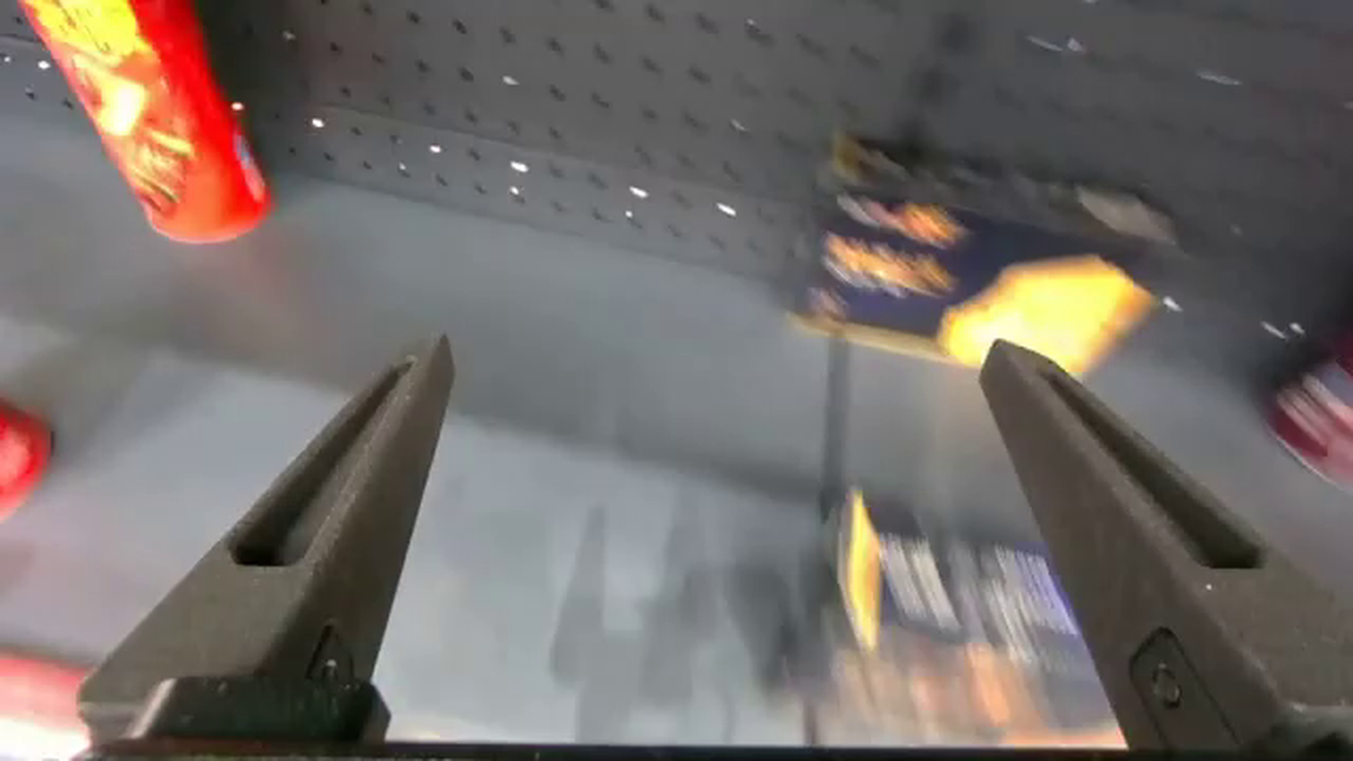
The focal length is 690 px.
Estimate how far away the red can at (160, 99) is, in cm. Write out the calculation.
True span ≈ 6.7 cm
Edges: (103, 135), (209, 70)
Span in the image = sqrt((209 - 103)^2 + (135 - 70)^2) = 124 px
Distance from the camera = focal length * true span / span in the image = 690 * 6.7 / 124 = 37.3 cm
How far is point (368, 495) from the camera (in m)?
0.09
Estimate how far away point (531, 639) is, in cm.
30.7
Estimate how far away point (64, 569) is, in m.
0.30
